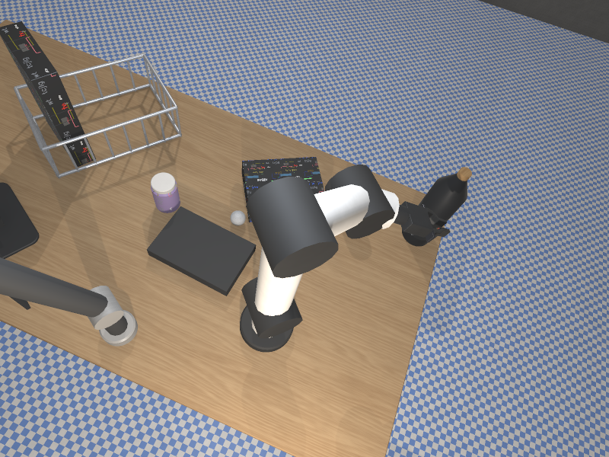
Looking at this photo, is the box seen at (202, 250) farther from the camera than pixel (78, 76)?
No.

Looking at this photo, is pixel (129, 337) farther from the camera than the ball seen at (237, 218)?
No.

Looking at this photo, is pixel (553, 344) farther from the camera than the bottle seen at (443, 199)?
Yes.

Looking at this photo, is pixel (65, 302) farther from the camera than pixel (197, 259)?
No.

Could you estimate how far pixel (27, 232) is from the camera?
107 cm.

What's the depth to pixel (70, 138)?
110 cm.

dist the box seen at (202, 250) to pixel (129, 337)?
27 cm.

